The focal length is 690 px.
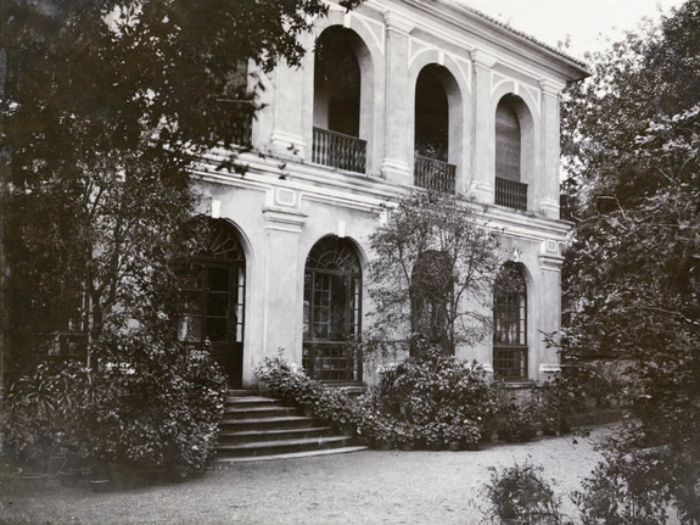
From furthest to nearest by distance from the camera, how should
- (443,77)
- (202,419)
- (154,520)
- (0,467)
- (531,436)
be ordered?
(443,77) > (531,436) > (202,419) > (154,520) > (0,467)

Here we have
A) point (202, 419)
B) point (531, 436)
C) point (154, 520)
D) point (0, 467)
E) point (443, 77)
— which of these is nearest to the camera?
point (0, 467)

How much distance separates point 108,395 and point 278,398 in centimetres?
389

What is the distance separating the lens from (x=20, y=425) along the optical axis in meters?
5.12

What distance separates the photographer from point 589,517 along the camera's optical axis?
15.3 ft

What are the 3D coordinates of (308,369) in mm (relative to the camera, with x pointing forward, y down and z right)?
(11221, 1753, -677)

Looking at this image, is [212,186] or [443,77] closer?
[212,186]

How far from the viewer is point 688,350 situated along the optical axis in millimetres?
4537

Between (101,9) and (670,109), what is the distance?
404 centimetres

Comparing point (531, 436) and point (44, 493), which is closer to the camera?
point (44, 493)

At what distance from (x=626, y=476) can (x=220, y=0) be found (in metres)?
4.25

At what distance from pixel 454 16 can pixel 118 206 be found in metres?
9.18

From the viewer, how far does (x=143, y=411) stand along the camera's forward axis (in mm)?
6654

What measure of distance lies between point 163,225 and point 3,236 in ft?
6.87

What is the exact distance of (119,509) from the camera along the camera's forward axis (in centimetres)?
547

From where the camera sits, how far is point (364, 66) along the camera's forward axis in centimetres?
1225

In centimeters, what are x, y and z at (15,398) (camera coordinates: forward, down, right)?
(512, 102, -250)

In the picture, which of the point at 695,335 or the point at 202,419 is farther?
the point at 202,419

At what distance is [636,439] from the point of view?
15.8 feet

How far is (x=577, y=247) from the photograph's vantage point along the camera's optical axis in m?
6.17

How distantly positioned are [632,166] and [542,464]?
3171mm

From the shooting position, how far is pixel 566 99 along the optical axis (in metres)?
15.0

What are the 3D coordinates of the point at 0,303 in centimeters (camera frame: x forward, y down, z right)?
(419, 25, -213)
